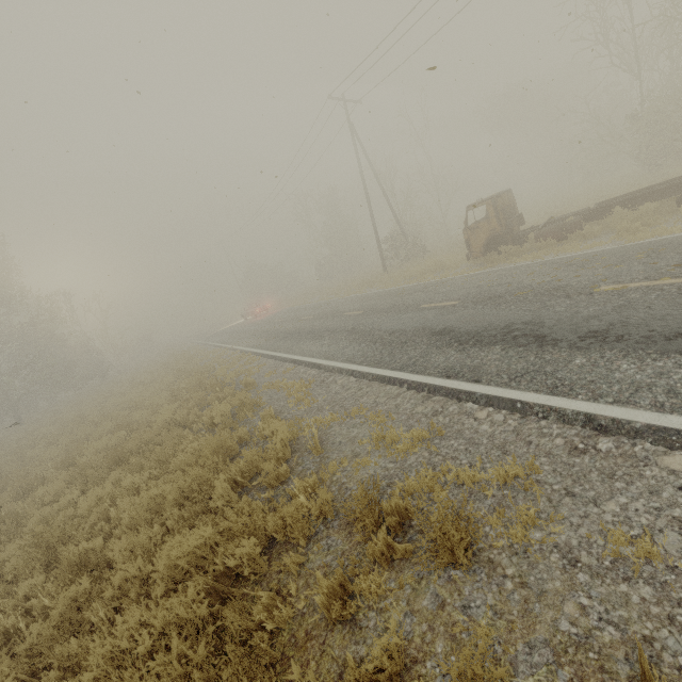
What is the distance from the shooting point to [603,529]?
274 centimetres

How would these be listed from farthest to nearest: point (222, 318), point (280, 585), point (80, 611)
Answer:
point (222, 318), point (80, 611), point (280, 585)

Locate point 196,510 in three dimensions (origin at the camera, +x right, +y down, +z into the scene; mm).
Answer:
(-2248, 2646, 5309)

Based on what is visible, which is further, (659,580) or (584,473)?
(584,473)

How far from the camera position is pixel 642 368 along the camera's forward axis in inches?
159

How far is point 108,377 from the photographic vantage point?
34469 mm

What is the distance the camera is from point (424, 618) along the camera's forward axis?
2.65 metres

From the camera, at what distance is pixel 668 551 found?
95.7 inches

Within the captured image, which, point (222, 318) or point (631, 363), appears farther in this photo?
point (222, 318)

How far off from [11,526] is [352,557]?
8.20 m

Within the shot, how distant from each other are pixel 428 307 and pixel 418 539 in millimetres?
7881

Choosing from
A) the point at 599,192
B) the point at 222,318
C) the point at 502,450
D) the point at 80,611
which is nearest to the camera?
the point at 502,450

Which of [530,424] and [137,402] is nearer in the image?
[530,424]

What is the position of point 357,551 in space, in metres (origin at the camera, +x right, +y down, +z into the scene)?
(0.17, 2.15, 3.49)

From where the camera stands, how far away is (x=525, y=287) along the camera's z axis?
8.48m

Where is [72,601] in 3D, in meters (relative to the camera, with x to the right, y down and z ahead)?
(-3.51, 3.41, 4.46)

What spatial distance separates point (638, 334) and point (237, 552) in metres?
5.81

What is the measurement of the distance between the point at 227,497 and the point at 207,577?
1.28 meters

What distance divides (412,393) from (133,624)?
15.5 ft

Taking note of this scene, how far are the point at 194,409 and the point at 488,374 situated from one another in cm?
834

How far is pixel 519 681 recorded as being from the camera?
211 cm
